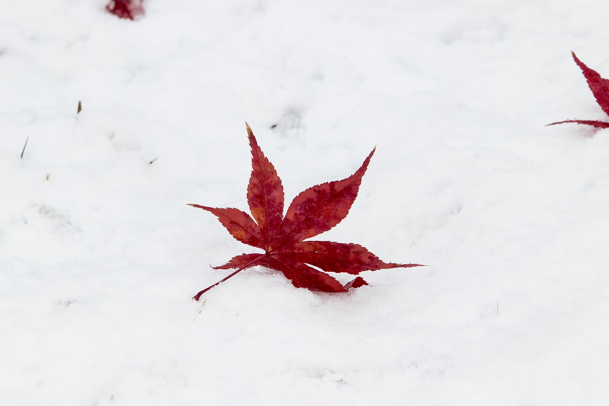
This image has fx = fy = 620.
(1) If I'm looking through this camera, how far away is the leaf stem (mm)?
Solution: 193
(2) depth of point (150, 303)
Answer in mm.
Solution: 195
(3) whats closer to the camera point (467, 133) or point (583, 300)
Solution: point (583, 300)
(4) Measure how far the leaf stem at (230, 276) and point (587, 240) are from each other. Answer in mm.
Solution: 109
